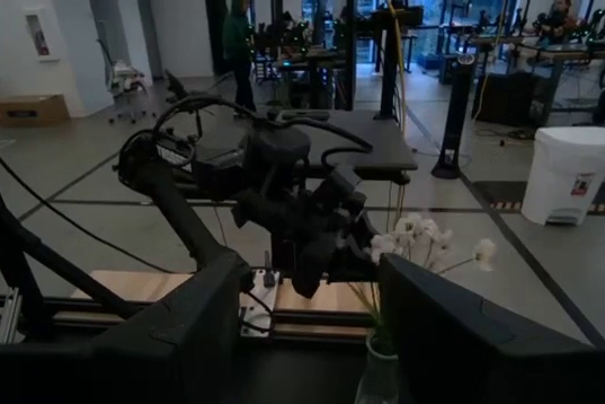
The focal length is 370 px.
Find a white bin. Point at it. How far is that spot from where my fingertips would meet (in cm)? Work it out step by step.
Where the fingertips would meet: pixel (312, 267), depth ≈ 10.9 cm
White bin: pixel (578, 151), depth ≈ 215.1 cm
Forward = object depth − fingertip depth = 215.1 − 10.9 = 204.2 cm
Right of the fingertips ≈ 178.1 cm
Down from the fingertips ≈ -33.1 cm
Distance = √(forward² + right² + down²) = √(204.2² + 178.1² + (-33.1)²) = 273.0 cm
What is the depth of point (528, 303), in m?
1.854
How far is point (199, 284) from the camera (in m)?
0.082
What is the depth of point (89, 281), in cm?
63.2
